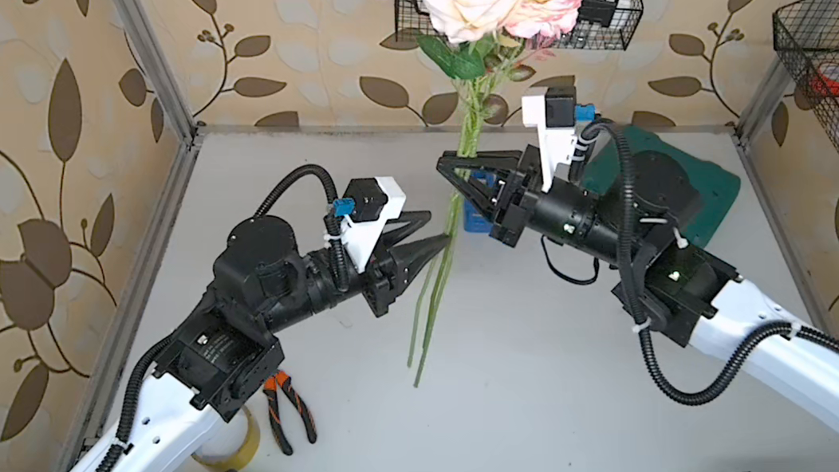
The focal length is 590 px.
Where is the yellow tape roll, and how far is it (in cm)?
(243, 456), 80.2 cm
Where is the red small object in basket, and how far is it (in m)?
(819, 81), 0.828 m
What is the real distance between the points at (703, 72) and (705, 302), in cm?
78.3
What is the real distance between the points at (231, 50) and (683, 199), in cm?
90.8
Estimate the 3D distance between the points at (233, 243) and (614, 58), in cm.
88.0
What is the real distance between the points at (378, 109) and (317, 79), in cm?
14.2
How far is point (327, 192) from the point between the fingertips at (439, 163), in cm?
12.2
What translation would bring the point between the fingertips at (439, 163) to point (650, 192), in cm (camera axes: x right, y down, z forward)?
16.9, 2.9, -11.0
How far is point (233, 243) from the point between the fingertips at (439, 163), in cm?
21.2
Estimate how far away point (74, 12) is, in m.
0.912
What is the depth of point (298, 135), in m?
1.228
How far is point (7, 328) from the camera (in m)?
0.757
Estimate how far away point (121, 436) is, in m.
0.452
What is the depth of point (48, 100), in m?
0.839
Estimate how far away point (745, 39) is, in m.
1.091
